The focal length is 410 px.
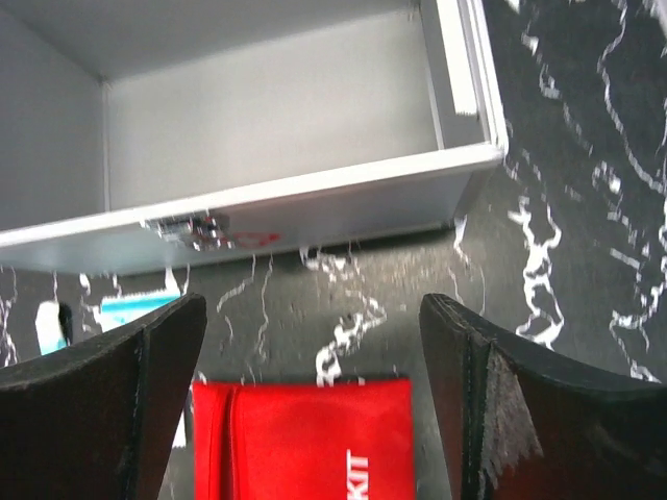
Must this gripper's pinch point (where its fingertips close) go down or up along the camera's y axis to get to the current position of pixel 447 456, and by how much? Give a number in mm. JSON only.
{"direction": "down", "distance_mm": 42}

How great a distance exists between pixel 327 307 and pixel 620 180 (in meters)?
0.194

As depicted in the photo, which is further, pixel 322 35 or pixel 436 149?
pixel 322 35

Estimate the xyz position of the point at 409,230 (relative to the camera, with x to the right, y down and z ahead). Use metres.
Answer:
(0.046, -0.014, 0.252)

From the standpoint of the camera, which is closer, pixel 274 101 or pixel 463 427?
pixel 463 427

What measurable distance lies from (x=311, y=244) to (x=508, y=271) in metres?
0.122

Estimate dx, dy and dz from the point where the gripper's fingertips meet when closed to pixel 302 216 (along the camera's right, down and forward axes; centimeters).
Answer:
(-0.6, -3.4, 3.7)

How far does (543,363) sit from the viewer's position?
8.0cm

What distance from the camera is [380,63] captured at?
28.0 centimetres

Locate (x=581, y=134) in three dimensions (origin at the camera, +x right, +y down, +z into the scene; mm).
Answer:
(153, -74, 251)

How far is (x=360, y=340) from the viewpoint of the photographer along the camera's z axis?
0.258m

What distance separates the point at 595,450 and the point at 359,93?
26.3 centimetres

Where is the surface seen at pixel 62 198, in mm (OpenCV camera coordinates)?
(-163, -33, 243)

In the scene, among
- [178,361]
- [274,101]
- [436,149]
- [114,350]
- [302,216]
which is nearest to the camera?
[114,350]

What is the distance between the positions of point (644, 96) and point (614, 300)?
127 mm

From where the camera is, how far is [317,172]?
27.8 cm

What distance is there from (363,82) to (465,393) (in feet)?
0.773

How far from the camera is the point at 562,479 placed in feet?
0.214

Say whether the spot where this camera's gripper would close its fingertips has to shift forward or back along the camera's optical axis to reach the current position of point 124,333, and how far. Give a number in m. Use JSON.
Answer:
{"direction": "back", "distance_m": 0.049}

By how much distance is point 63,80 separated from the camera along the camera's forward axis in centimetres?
26.3

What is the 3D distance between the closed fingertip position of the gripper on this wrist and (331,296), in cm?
11.6

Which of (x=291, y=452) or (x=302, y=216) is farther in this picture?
(x=291, y=452)

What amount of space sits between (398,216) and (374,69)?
128 mm

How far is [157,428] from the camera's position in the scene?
0.106 m

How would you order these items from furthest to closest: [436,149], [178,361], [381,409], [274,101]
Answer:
1. [274,101]
2. [436,149]
3. [381,409]
4. [178,361]

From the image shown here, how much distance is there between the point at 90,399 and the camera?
76 mm

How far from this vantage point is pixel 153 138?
30.3 centimetres
